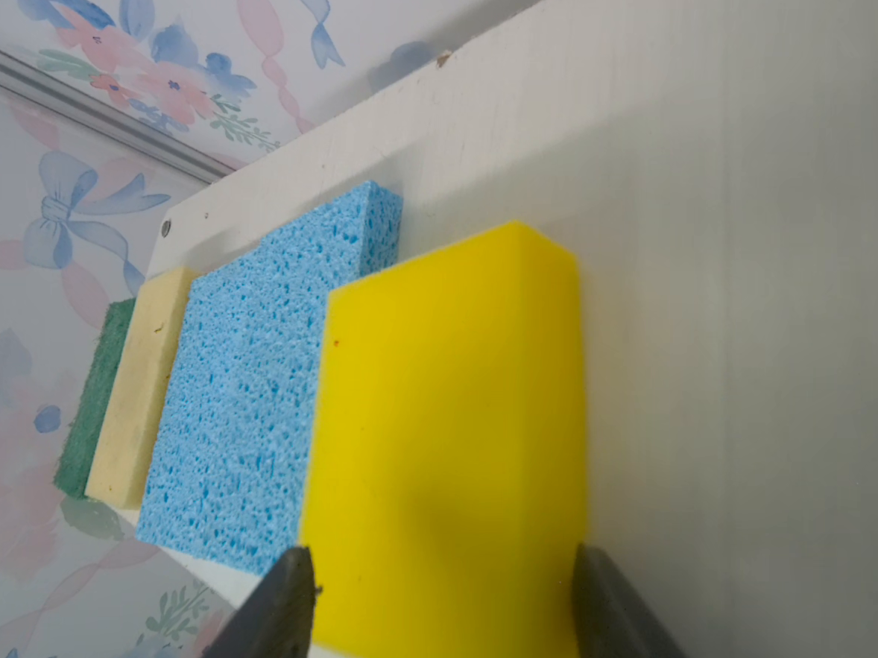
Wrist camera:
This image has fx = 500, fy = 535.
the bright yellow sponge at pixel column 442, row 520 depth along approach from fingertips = 9 mm
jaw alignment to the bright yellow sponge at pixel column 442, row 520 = 1 mm right, then 4 mm up
